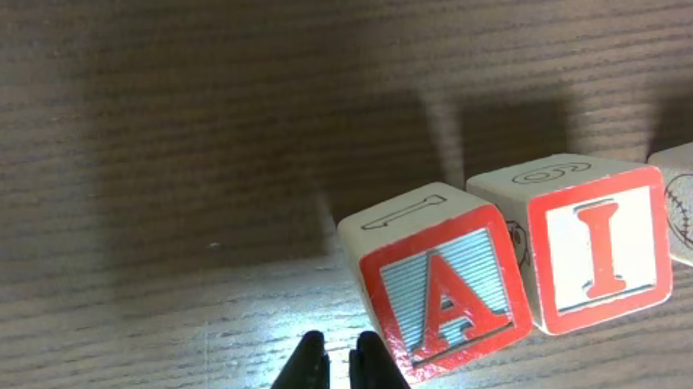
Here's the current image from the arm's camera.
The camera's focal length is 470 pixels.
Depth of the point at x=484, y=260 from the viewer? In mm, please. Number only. 91
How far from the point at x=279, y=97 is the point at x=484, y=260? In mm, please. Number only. 59
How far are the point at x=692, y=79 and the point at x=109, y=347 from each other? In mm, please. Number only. 167
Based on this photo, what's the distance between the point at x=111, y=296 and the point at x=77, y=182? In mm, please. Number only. 28
